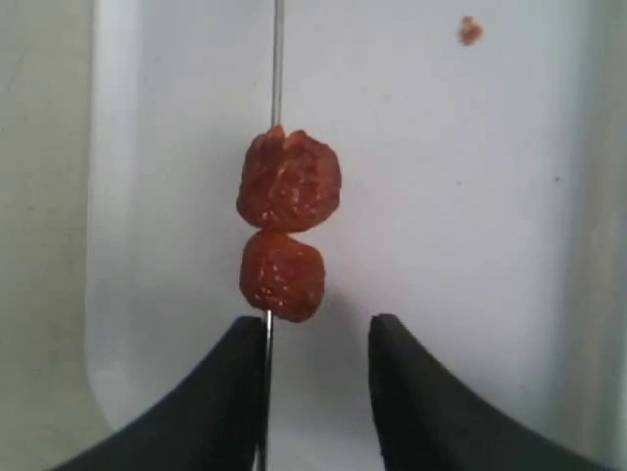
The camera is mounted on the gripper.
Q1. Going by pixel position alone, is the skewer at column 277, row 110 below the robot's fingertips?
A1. no

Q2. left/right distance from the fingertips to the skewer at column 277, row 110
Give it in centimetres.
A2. left 1.2 centimetres

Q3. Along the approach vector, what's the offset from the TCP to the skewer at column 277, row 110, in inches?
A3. 2.3 inches

